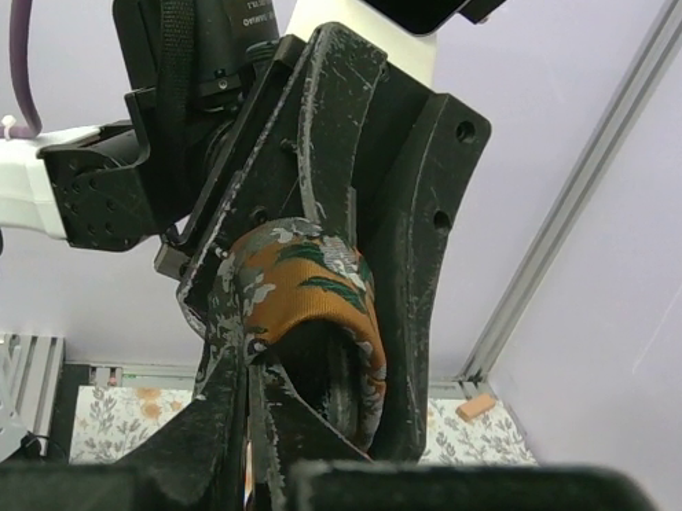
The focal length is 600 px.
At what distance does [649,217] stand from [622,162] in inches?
3.64

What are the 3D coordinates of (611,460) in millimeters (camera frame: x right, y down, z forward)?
(356, 276, 838)

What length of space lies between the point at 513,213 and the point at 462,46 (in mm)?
281

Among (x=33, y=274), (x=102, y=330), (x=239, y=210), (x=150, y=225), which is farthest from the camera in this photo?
(x=102, y=330)

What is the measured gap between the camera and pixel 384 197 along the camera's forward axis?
0.646 ft

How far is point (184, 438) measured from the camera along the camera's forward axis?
0.084 meters

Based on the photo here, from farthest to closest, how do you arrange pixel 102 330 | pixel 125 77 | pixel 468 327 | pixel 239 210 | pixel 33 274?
pixel 468 327 → pixel 102 330 → pixel 33 274 → pixel 125 77 → pixel 239 210

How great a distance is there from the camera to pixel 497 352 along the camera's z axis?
42.78 inches

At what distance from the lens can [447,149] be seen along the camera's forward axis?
19.9 cm

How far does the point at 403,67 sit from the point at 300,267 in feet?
0.345

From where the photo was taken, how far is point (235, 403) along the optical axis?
0.338ft

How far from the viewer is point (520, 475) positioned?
3.5 cm

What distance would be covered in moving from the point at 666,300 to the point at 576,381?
187 mm

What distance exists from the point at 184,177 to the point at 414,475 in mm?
263

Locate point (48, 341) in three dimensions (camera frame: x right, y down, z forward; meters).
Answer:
(-0.456, 0.134, 0.869)

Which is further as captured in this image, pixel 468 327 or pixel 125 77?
pixel 468 327

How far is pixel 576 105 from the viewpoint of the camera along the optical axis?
855 mm

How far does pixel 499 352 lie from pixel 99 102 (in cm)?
77.6

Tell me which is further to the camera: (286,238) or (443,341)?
(443,341)

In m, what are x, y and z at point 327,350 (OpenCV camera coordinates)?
(-0.003, 0.022, 0.138)

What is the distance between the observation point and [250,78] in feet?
0.812

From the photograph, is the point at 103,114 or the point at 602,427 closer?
the point at 103,114

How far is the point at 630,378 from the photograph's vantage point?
2.701 ft
